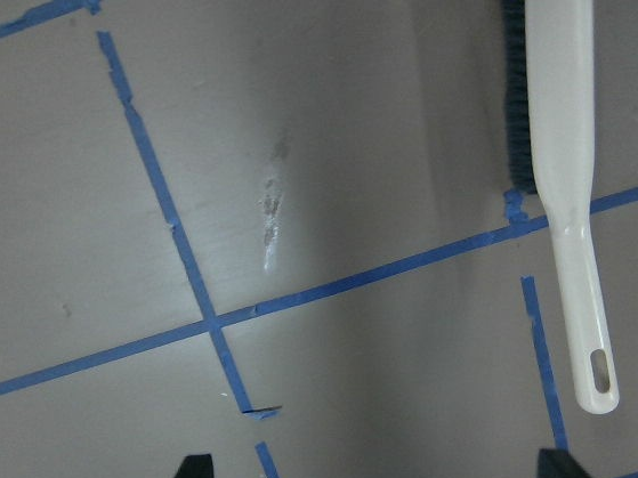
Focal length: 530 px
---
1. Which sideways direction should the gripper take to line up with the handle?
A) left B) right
B)
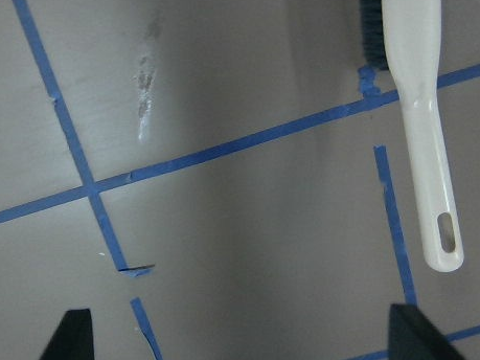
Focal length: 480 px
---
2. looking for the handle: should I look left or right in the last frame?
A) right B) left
A)
